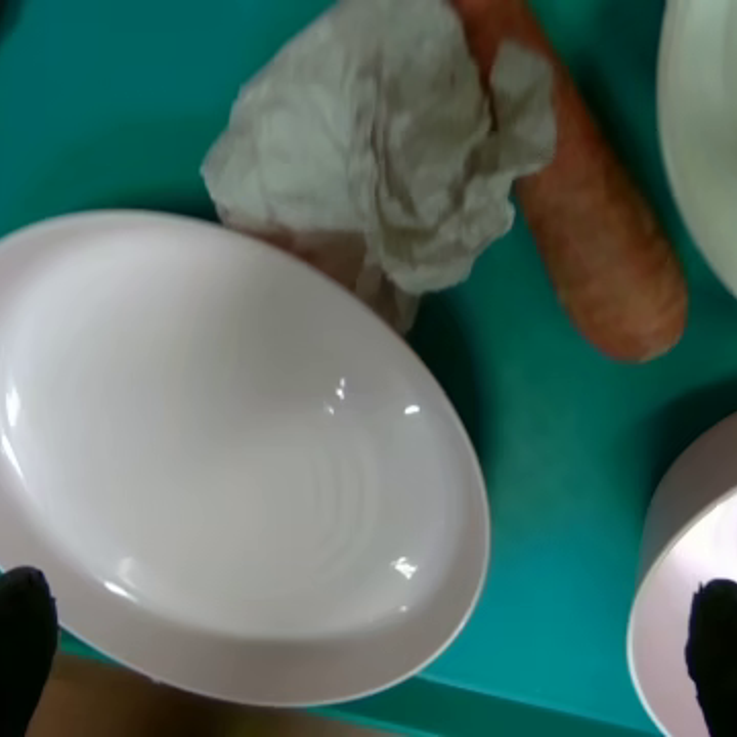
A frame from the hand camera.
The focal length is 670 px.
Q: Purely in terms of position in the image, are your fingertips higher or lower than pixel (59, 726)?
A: higher
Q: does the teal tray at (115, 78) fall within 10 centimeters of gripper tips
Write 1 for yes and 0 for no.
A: 0
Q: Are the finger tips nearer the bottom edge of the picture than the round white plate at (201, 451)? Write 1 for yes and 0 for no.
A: 1
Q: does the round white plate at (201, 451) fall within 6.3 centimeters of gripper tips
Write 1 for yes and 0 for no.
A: 0
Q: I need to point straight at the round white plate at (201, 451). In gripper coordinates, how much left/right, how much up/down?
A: left 5.7 centimeters / down 4.9 centimeters
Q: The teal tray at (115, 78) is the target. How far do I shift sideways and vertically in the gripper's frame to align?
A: left 7.1 centimeters / up 6.4 centimeters
